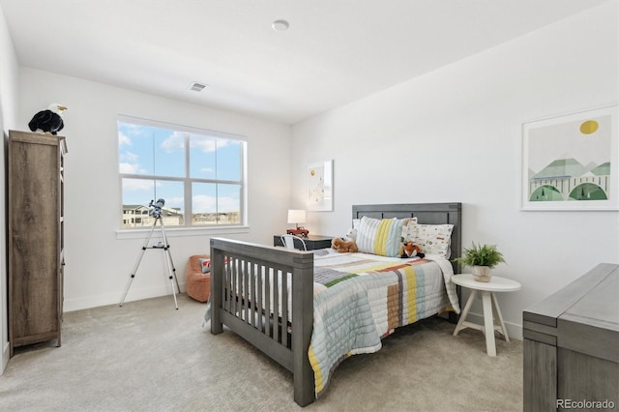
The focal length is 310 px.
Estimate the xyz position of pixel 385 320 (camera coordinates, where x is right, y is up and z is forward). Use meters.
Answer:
(0.54, -0.82, 2.21)

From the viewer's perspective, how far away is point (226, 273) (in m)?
2.68

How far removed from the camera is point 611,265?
172cm

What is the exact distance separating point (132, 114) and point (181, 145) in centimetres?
68

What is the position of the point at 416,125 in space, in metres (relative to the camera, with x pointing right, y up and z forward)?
(1.19, 0.90, 3.44)

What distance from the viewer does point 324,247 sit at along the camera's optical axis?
13.4 feet

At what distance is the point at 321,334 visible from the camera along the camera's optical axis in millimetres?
1728

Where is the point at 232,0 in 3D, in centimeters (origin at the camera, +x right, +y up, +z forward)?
(-54, 143, 215)

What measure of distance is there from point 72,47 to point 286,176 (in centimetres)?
316

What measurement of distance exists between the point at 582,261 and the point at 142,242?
14.4 feet

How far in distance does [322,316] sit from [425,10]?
2252mm

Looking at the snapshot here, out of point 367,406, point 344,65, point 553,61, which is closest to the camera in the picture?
point 367,406

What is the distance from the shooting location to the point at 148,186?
3988mm

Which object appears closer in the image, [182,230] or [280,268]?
[280,268]

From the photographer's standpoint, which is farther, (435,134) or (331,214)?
(331,214)

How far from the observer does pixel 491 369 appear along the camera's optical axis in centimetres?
209

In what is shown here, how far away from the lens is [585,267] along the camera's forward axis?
2297 millimetres

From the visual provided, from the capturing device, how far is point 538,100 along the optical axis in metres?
2.54

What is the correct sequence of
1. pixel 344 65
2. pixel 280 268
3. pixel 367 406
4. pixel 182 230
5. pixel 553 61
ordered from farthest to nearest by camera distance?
pixel 182 230
pixel 344 65
pixel 553 61
pixel 280 268
pixel 367 406

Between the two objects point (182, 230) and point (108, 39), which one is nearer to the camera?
point (108, 39)

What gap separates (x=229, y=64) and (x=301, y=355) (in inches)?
107

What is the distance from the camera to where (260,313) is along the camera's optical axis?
85.4 inches

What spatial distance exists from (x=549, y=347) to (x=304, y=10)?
2.40 metres
